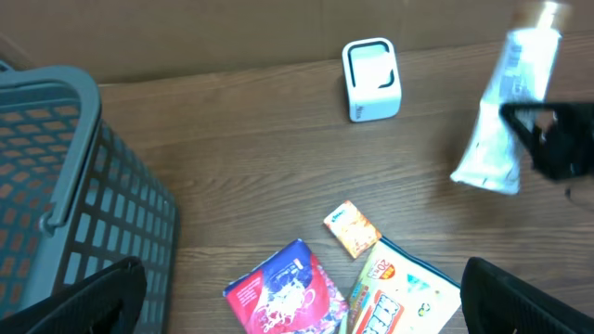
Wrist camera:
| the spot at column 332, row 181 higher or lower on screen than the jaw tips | higher |
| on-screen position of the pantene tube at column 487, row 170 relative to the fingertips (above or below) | above |
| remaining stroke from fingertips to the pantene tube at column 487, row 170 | 26.1 cm |
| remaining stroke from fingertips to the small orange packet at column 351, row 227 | 29.9 cm |
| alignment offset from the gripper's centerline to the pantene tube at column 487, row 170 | 23.5 cm to the right, then 9.3 cm down |
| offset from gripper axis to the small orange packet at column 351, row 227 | 8.1 cm to the right, then 21.0 cm down |
